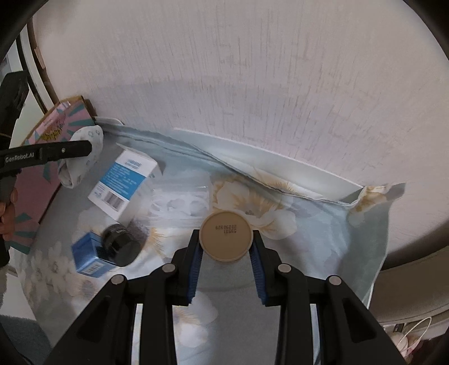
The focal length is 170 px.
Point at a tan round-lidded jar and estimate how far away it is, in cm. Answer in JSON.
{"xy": [225, 236], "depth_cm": 10.0}
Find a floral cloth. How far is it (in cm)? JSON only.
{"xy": [323, 239], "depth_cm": 18.4}
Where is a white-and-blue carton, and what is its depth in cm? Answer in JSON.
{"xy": [126, 182], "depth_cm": 19.9}
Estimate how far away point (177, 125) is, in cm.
20.6
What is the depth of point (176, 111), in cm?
18.6
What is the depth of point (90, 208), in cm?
19.9
